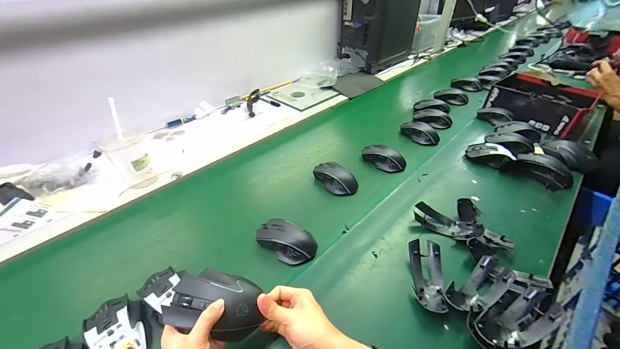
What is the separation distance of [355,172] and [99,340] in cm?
55.6

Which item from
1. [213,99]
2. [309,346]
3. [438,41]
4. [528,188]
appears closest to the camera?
[309,346]

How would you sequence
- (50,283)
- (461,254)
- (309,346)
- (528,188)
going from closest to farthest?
(309,346)
(461,254)
(50,283)
(528,188)

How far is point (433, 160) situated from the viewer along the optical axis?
2.224ft

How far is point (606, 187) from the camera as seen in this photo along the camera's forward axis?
829mm

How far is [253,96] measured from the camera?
0.975 m

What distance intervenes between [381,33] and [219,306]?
1119 mm

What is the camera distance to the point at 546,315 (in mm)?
371

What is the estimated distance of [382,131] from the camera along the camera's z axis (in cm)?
84.1

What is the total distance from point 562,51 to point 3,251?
206.3 centimetres

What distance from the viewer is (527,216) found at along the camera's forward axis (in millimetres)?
549

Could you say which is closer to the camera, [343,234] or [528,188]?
[343,234]

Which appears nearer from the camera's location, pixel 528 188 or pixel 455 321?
pixel 455 321

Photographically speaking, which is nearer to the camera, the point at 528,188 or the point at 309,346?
the point at 309,346

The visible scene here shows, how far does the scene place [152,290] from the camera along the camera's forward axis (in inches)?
15.95

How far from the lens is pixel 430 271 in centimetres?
45.1

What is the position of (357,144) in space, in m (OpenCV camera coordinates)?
(0.140, -0.088, 0.780)

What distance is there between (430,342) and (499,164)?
1.599 feet

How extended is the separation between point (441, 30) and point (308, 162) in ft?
3.784

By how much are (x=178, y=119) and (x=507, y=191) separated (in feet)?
3.082

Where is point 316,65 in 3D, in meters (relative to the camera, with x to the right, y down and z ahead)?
(0.029, -0.470, 1.140)

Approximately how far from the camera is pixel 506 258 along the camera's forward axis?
46.6cm

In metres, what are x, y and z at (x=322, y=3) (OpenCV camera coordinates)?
(0.050, -0.675, 1.050)
